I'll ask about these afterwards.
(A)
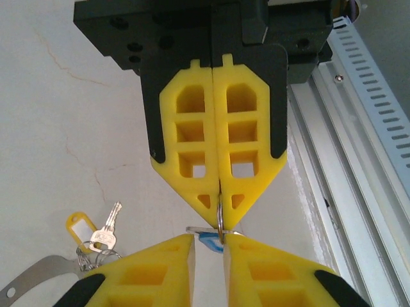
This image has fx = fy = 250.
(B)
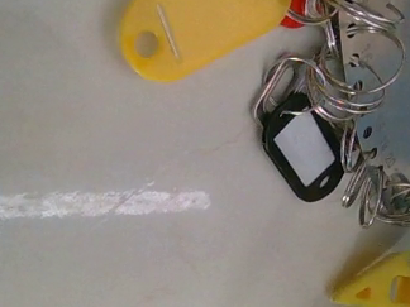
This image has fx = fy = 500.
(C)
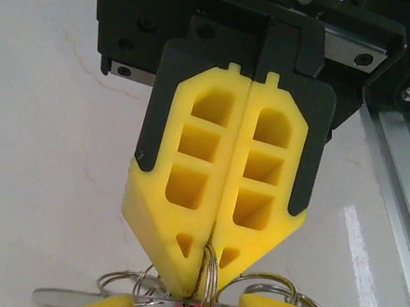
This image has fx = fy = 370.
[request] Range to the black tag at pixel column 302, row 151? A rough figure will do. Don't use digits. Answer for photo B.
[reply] Sixteen centimetres.
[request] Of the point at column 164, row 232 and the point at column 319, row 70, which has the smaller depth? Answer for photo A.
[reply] The point at column 164, row 232.
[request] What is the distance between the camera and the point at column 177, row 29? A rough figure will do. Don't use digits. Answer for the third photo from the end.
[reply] Ten centimetres.
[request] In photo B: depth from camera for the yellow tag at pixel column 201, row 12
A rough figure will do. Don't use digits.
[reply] Twelve centimetres.
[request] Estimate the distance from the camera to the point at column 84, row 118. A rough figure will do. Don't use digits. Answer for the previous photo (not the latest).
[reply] Twelve centimetres.
